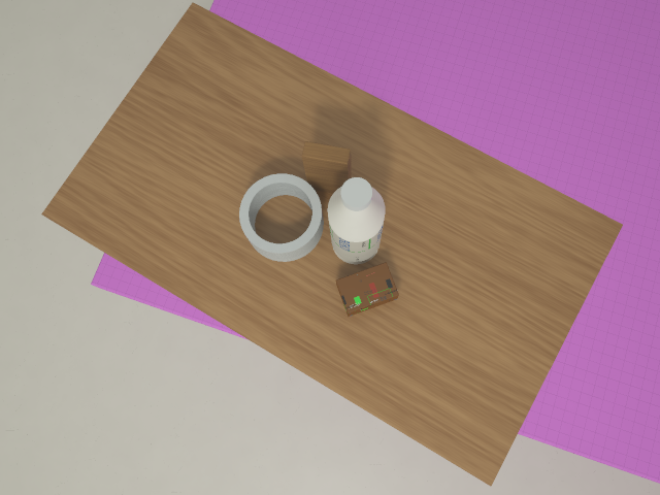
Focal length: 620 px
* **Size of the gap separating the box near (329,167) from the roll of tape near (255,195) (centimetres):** 0.5
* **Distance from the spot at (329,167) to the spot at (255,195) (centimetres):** 10.2
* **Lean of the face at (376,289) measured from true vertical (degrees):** 90
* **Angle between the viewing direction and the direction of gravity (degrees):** 14
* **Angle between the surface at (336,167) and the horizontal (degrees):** 89
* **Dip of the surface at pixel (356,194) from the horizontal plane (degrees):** 0
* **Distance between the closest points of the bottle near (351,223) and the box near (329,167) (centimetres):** 2.9
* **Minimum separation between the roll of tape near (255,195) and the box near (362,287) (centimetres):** 5.3
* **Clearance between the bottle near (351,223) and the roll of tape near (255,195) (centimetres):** 1.3
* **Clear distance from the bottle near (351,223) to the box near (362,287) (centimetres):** 1.4
